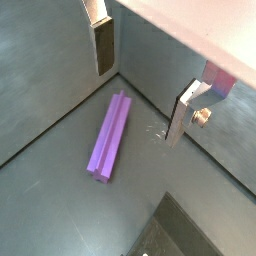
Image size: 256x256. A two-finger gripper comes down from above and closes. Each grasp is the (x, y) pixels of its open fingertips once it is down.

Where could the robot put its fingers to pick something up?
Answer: [[98, 131], [127, 141]]

